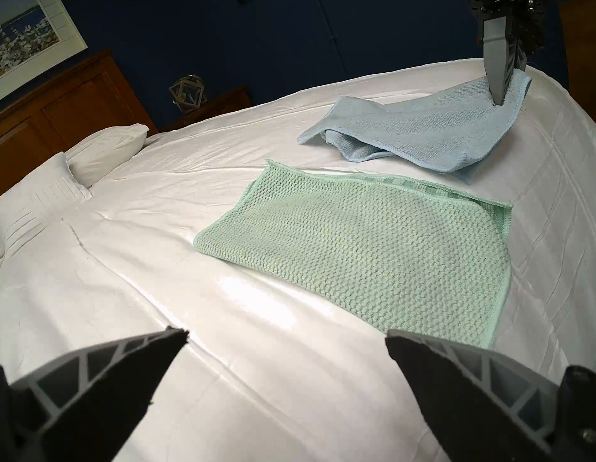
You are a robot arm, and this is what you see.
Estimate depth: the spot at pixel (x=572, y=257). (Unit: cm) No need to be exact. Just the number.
29
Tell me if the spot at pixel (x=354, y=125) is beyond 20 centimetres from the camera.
Yes.
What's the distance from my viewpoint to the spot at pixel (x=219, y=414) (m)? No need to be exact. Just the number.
0.17
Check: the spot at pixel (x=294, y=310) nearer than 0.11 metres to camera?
No.
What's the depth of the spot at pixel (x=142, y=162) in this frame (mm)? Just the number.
964
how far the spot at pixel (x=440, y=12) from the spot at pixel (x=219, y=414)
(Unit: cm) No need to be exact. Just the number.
144
